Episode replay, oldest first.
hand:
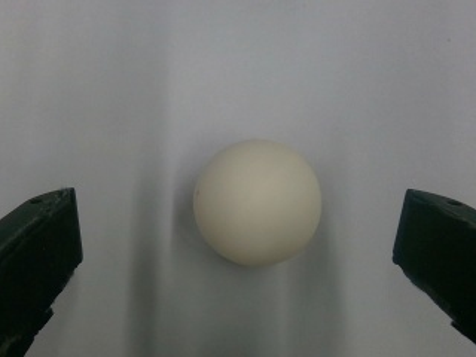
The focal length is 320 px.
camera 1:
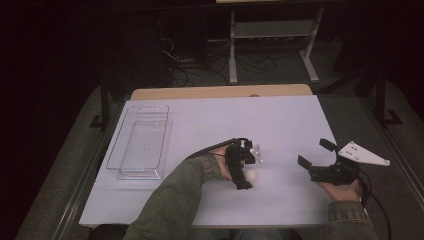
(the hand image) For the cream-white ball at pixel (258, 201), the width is 3.7 cm.
